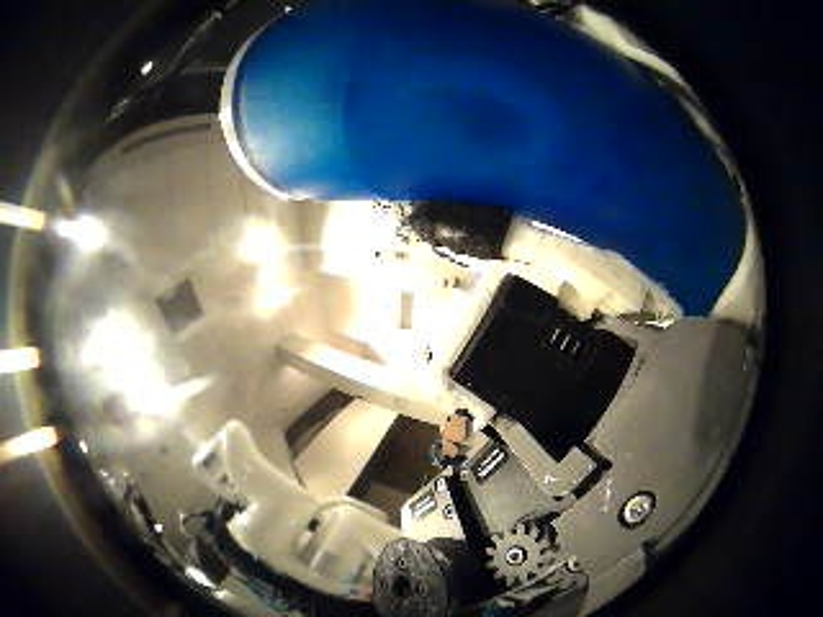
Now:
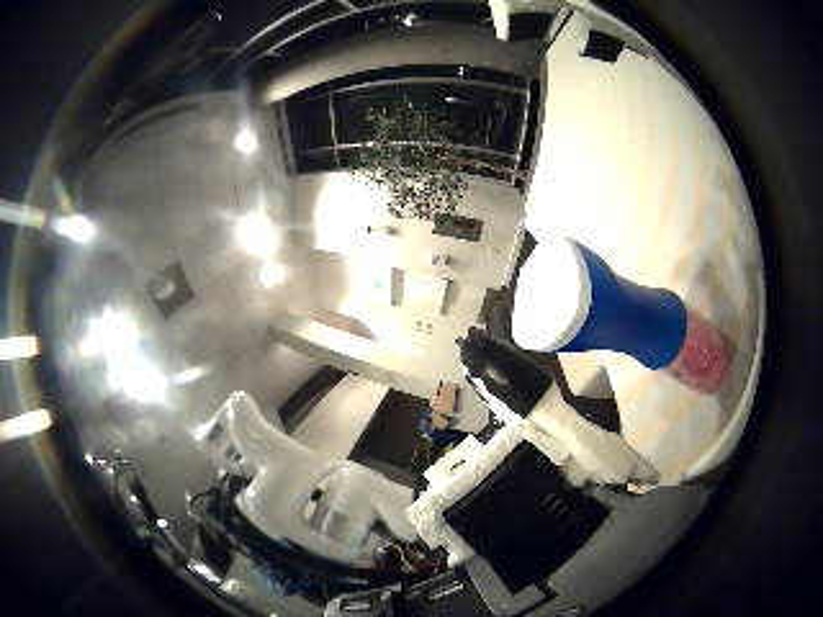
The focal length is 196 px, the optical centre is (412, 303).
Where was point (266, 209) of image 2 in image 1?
[276, 228]
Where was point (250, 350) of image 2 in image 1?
[257, 370]
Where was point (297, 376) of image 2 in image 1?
[303, 399]
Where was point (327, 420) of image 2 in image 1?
[333, 446]
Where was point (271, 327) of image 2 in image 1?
[278, 348]
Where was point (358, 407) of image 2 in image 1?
[365, 433]
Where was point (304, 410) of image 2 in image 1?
[310, 434]
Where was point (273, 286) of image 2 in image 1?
[282, 307]
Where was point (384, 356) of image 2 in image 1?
[392, 380]
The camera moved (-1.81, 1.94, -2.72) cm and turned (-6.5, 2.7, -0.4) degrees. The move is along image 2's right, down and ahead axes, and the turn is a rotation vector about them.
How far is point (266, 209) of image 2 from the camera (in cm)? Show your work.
Same point in image 1: (276, 228)
Lens distortion: too large to triangulate
Depth by eye ≈ 224.5 cm
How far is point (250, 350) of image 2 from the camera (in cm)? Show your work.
Same point in image 1: (257, 370)
Lens distortion: too large to triangulate
Depth by eye ≈ 259.4 cm
